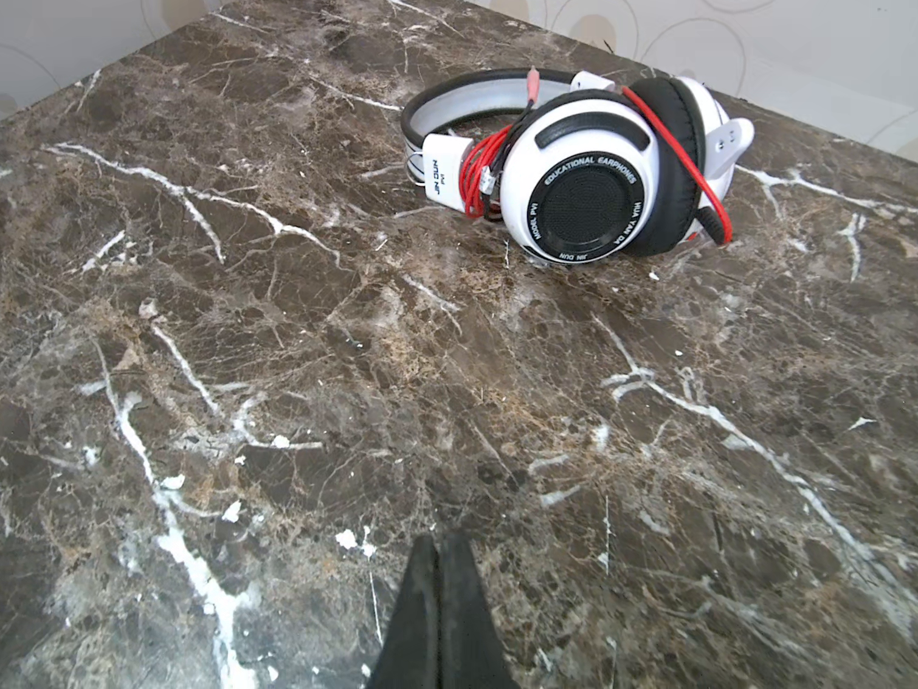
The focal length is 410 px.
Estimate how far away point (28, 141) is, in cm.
37.1
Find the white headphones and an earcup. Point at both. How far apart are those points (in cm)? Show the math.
White headphones: at (594, 180), depth ≈ 23.1 cm
Earcup: at (667, 94), depth ≈ 23.0 cm
Offset in the image plane ≈ 6.1 cm
Depth offset = 23.1 - 23.0 = 0.1 cm
Distance = √(offset in the image plane² + depth offset²) = √(6.1² + 0.1²) = 6.1 cm
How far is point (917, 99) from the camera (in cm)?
35.1
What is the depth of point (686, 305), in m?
0.276
